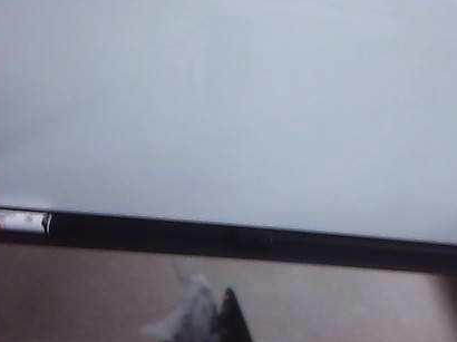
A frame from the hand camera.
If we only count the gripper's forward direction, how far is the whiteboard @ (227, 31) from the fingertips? 0.290 metres ahead.
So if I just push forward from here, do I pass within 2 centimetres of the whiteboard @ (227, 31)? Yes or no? No.
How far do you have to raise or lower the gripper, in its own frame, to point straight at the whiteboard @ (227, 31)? Move the gripper 0.054 metres down.
